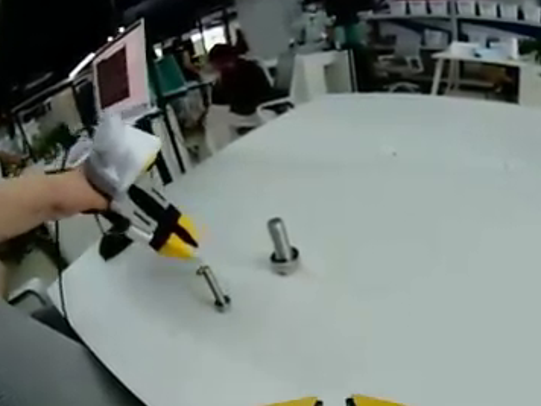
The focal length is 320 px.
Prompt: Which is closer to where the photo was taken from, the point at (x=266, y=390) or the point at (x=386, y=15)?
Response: point at (x=266, y=390)

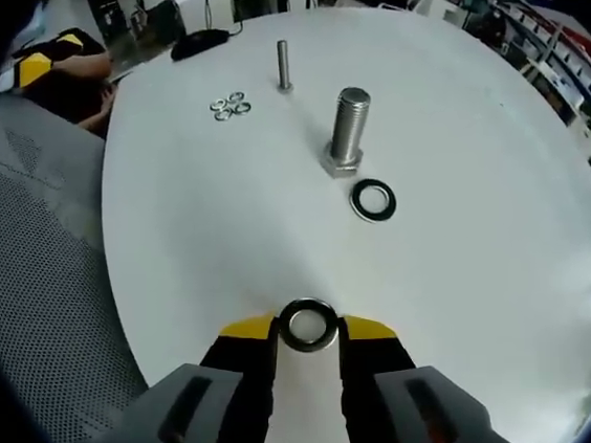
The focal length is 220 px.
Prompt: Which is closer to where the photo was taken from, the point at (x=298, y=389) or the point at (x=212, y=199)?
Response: point at (x=298, y=389)

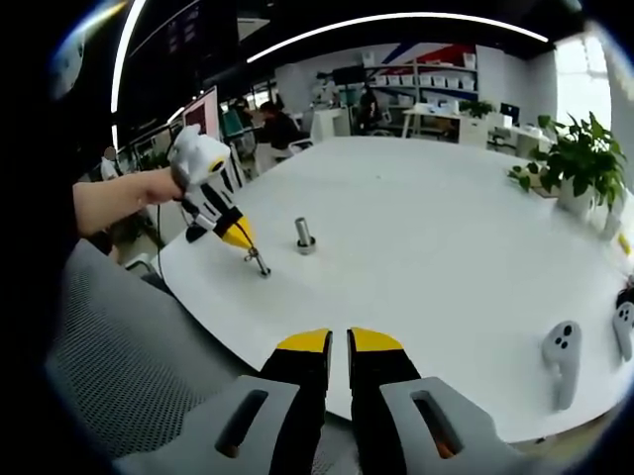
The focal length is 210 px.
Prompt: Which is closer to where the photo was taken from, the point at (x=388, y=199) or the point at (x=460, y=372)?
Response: point at (x=460, y=372)

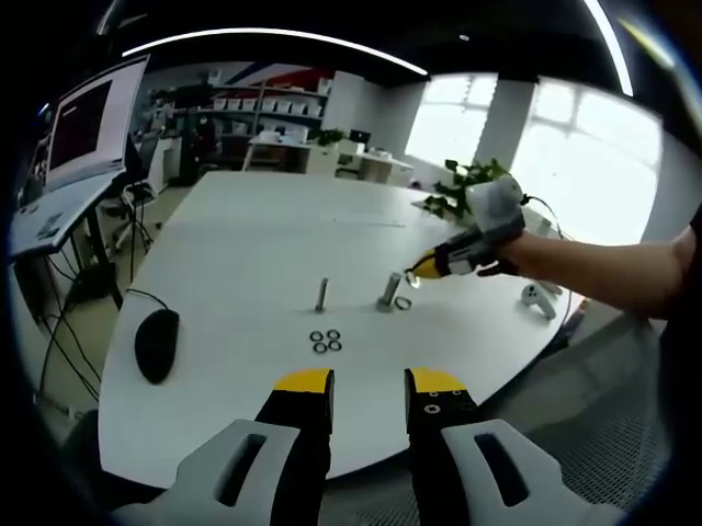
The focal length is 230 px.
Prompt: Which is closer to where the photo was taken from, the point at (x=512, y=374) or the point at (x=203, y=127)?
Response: point at (x=512, y=374)

